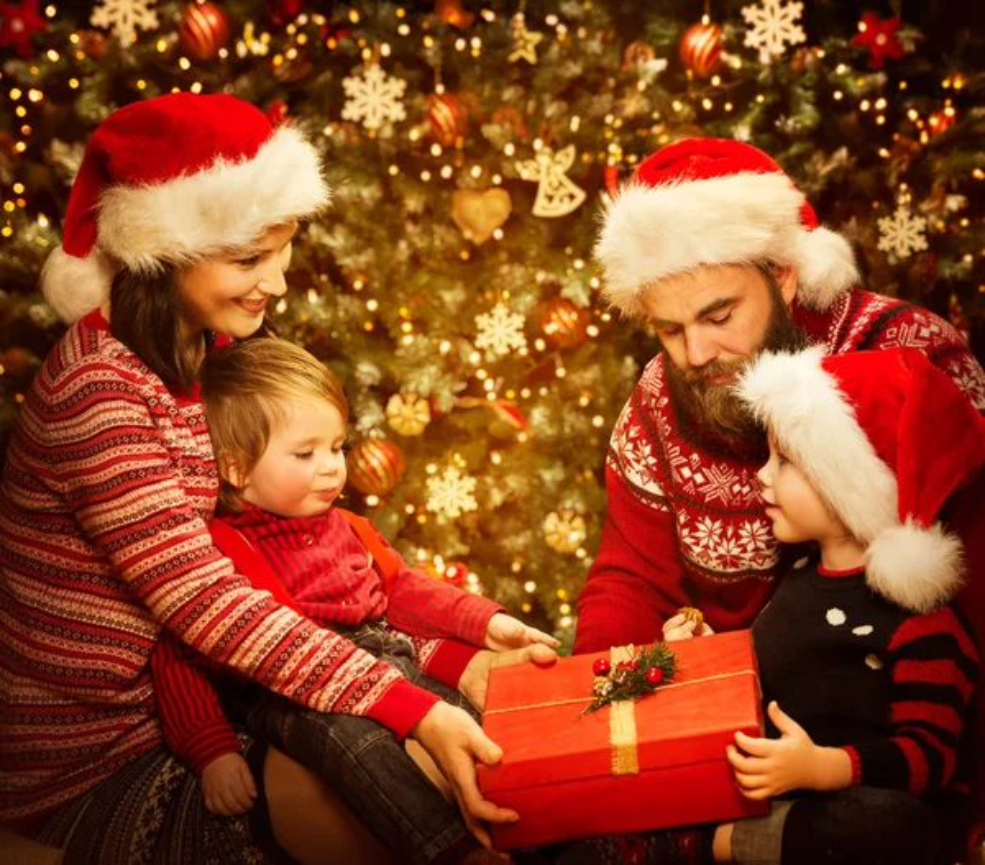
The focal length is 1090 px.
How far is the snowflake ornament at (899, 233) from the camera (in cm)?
344.7
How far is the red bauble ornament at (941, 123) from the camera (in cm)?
347.9
